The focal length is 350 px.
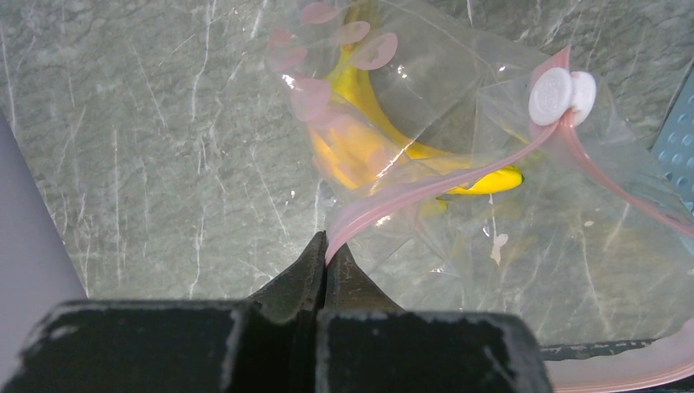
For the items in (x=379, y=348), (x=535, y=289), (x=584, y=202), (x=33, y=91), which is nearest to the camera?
(x=379, y=348)

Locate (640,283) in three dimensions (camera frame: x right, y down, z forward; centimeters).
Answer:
(28.5, 8.2, 33.9)

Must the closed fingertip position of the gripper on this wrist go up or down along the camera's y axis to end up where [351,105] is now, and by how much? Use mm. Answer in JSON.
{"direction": "up", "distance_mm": 100}

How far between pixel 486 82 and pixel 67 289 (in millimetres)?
547

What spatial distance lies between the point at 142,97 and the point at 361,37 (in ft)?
0.765

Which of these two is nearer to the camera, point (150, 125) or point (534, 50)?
point (534, 50)

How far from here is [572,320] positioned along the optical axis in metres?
0.360

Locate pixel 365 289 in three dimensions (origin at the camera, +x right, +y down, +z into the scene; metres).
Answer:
(0.005, 0.022, 0.087)

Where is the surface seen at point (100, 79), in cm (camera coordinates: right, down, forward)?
(-25.6, -12.4, 36.4)

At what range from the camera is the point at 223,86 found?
1.136 feet

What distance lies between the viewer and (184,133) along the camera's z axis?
367 millimetres

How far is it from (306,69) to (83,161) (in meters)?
0.283

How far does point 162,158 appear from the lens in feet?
1.245

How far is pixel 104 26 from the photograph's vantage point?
1.139ft

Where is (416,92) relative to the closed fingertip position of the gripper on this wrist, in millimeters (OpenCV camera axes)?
(69, -113, 167)

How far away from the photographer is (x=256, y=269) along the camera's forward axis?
402 millimetres

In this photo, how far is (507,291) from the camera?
1.187 ft

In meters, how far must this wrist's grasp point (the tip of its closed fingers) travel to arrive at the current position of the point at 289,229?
0.238

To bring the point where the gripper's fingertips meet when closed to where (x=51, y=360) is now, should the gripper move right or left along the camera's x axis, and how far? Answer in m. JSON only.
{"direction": "left", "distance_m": 0.020}

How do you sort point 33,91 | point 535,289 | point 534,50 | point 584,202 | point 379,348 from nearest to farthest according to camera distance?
point 379,348 → point 534,50 → point 584,202 → point 535,289 → point 33,91

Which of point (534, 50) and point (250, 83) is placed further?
point (250, 83)

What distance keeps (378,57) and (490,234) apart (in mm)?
200

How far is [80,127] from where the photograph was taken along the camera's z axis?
0.384 meters

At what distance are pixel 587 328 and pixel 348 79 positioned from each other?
1.139ft

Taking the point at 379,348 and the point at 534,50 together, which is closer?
the point at 379,348

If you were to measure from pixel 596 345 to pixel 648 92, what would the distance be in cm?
25.3

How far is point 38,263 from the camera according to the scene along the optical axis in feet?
1.389
